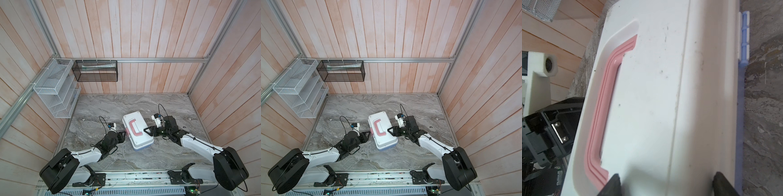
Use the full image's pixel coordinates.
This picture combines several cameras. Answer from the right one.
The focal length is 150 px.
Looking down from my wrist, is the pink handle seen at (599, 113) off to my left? Yes.
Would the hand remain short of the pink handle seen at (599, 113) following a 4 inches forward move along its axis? No.
